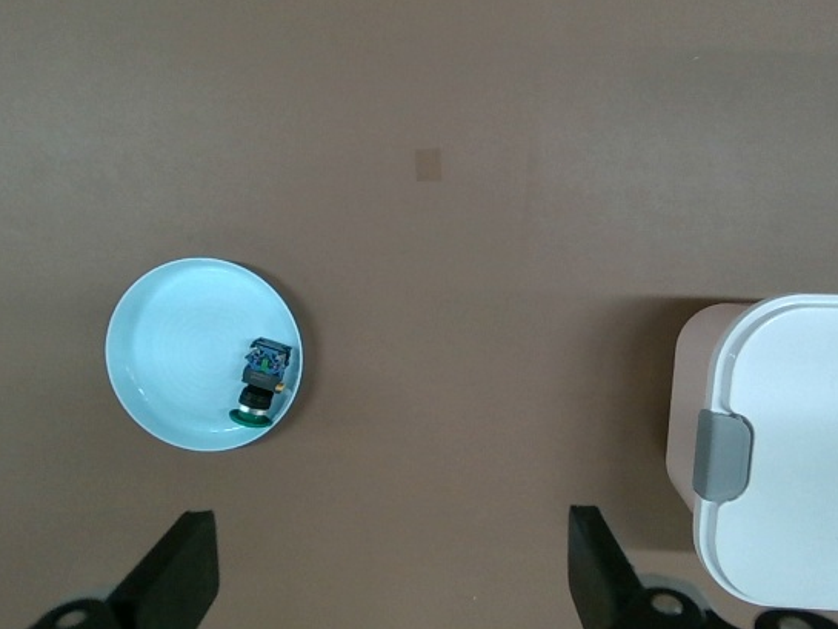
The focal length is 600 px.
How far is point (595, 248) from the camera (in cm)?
56.6
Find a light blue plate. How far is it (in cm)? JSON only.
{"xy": [185, 325], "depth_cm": 57.1}
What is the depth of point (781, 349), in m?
0.419
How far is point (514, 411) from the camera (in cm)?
58.3
